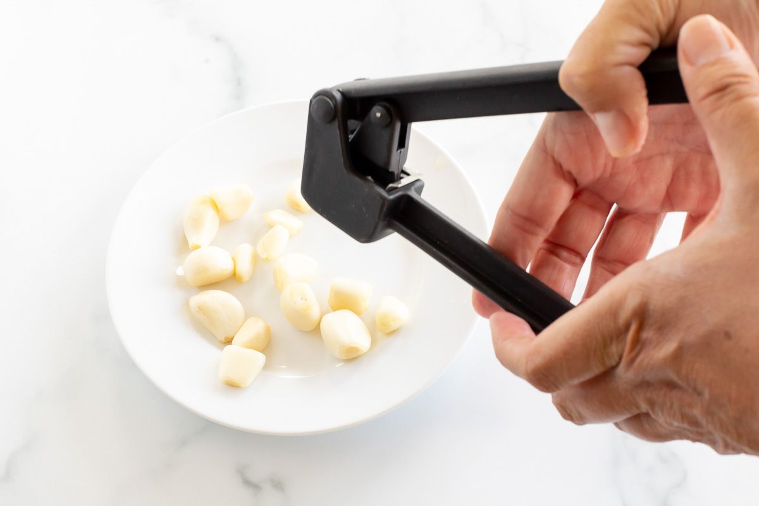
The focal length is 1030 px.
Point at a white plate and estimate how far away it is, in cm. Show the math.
Position in the image: (289, 353)
Edge pixels: (113, 234), (468, 334)
Apparent size = √((468 - 113)² + (334 - 234)²) = 369 px
Real size ≈ 17.8 cm
Depth = focal length × real size / apparent size = 1030 × 17.8 / 369 = 49.7 cm
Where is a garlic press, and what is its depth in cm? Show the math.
Position in the image: (394, 195)
Edge pixels: (303, 177), (686, 101)
Apparent size = √((686 - 303)² + (177 - 101)²) = 390 px
Real size ≈ 15.2 cm
Depth = focal length × real size / apparent size = 1030 × 15.2 / 390 = 40.1 cm
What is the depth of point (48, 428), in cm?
48.0
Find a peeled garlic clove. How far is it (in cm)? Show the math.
Position in the image: (217, 312)
Edge pixels: (195, 294), (238, 328)
Apparent size = √((238 - 195)² + (328 - 294)²) = 55 px
Real size ≈ 2.6 cm
Depth = focal length × real size / apparent size = 1030 × 2.6 / 55 = 48.7 cm
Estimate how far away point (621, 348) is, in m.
0.35
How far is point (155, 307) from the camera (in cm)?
49.4
